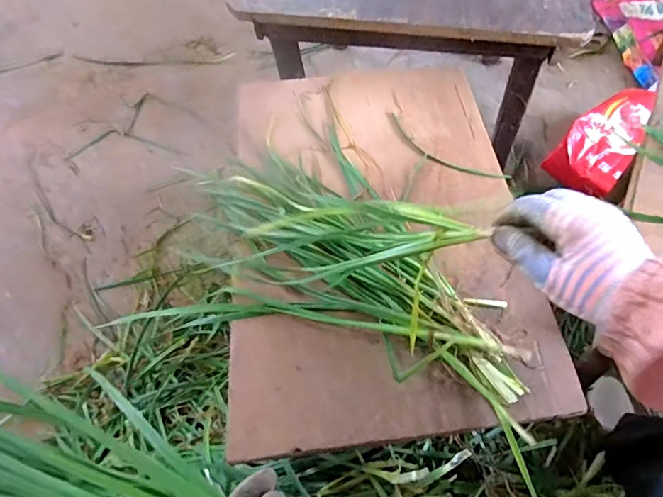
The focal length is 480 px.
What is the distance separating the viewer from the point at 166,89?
51.97 inches

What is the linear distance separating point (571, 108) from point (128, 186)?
110.3 cm

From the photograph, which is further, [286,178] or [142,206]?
[142,206]

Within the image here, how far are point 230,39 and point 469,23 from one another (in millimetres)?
903

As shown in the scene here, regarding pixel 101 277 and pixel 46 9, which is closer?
pixel 101 277

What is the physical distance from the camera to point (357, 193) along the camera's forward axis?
609 mm

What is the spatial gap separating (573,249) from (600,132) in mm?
765

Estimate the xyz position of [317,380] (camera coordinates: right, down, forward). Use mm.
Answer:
(-12, 132, 484)

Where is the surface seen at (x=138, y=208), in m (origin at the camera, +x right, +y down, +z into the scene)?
(-0.423, -0.088, 1.108)

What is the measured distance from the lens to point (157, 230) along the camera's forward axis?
1074mm

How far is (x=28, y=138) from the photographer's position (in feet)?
4.090

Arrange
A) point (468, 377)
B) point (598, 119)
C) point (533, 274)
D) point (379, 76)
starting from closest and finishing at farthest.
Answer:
point (533, 274)
point (468, 377)
point (379, 76)
point (598, 119)

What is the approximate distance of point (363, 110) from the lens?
27.49 inches

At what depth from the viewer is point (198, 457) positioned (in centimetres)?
63.7

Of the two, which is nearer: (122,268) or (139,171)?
(122,268)

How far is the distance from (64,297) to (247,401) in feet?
2.235

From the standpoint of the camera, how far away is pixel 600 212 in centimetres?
32.0

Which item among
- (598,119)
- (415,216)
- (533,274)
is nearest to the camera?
(533,274)

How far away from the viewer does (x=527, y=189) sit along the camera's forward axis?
106.9 centimetres

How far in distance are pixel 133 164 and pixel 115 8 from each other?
0.713m

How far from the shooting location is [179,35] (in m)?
1.455

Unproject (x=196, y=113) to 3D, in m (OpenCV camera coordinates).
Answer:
(-0.345, -0.348, 1.273)

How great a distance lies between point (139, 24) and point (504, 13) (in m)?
1.202
